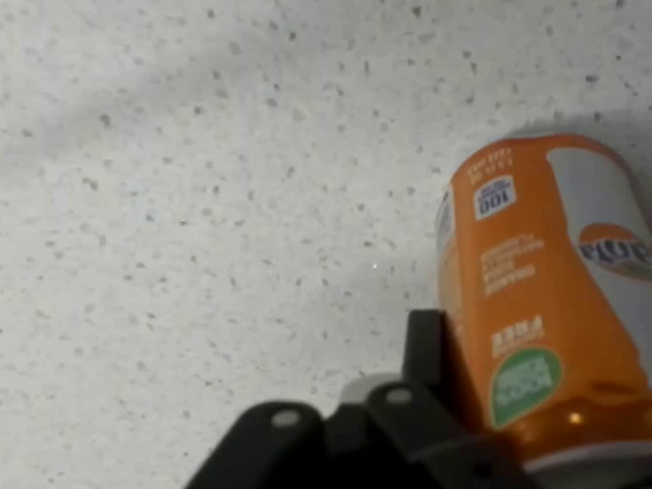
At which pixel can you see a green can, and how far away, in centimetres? The camera can't see the green can from here.
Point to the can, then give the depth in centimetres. (x=556, y=277), 13.5 cm
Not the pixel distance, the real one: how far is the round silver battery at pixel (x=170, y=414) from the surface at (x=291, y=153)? No round silver battery in view, so I can't say.
